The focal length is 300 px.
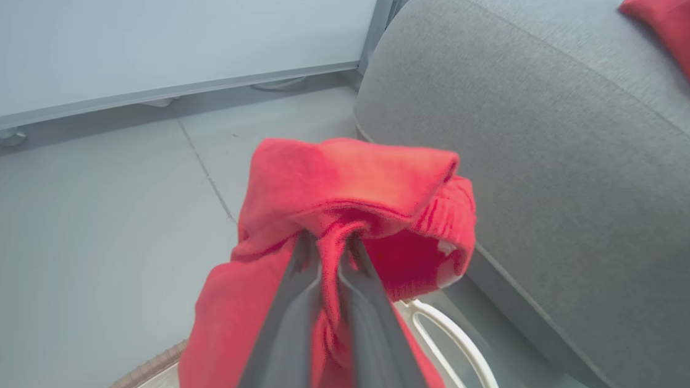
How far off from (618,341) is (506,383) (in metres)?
0.176

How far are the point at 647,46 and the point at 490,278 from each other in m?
0.297

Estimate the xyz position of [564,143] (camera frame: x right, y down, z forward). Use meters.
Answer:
(0.208, -0.048, 0.288)

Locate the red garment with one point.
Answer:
(359, 185)

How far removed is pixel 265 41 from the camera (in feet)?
1.864

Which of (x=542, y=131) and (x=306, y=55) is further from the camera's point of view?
(x=306, y=55)

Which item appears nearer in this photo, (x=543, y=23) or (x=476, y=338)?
(x=543, y=23)

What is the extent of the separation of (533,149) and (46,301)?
0.578 metres

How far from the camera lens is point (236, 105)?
658 mm

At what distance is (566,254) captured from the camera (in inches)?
12.13

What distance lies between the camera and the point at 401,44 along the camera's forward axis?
0.403 m

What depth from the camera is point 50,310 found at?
12.77 inches

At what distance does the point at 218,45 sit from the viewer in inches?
20.42

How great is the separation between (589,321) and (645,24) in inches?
12.81

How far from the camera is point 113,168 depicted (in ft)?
1.550

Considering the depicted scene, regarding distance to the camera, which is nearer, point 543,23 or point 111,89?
point 543,23

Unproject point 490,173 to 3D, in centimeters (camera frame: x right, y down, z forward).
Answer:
(16.6, -2.3, 34.8)

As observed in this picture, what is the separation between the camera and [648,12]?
0.306 metres
